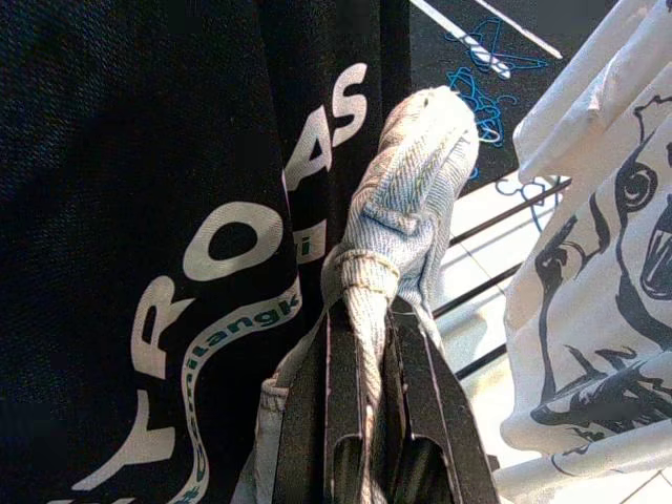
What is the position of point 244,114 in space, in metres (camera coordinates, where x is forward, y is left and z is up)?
(0.124, 0.028, 0.039)

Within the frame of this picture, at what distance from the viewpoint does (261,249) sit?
15.1 cm

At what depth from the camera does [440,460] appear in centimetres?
6.4

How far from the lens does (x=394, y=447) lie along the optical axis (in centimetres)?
7.4

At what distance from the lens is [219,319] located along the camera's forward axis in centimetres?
16.2

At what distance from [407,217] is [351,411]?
0.04m

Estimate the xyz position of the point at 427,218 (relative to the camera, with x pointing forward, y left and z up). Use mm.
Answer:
(90, -19, 6)

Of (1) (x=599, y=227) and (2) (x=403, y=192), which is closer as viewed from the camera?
(2) (x=403, y=192)

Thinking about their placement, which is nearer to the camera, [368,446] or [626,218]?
[368,446]

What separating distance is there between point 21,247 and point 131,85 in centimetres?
4.5

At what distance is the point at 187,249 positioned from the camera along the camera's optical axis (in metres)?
0.15

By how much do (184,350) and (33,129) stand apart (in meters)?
0.10

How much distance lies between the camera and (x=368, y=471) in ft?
0.24

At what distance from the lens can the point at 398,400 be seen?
0.236 ft

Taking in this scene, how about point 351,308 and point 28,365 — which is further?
point 28,365

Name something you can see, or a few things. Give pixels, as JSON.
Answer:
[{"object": "black shirt", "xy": [125, 211]}]

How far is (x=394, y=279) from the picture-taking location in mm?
93
